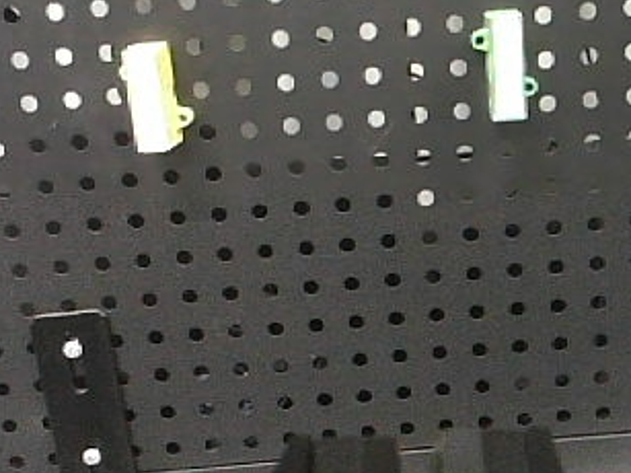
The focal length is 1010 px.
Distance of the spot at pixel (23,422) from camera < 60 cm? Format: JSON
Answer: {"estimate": true}
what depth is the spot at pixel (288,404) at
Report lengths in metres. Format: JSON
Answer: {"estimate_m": 0.413}
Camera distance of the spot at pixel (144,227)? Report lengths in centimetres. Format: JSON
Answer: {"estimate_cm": 39.4}
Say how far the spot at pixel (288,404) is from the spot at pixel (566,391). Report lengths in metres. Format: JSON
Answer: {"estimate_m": 0.112}
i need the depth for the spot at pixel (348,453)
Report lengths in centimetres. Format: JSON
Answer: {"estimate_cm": 10.7}
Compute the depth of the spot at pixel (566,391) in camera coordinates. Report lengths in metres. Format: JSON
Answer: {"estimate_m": 0.394}
